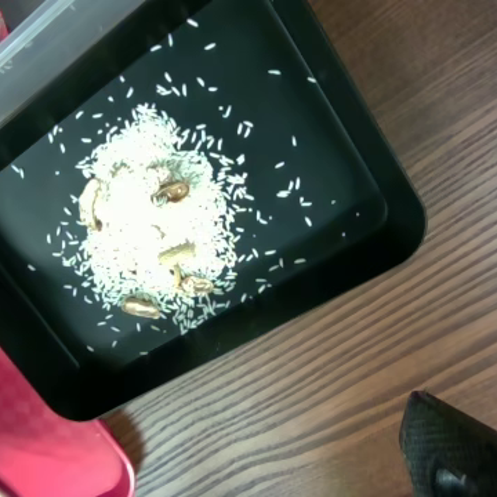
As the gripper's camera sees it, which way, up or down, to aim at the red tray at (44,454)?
down
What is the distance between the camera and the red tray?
37.7 cm
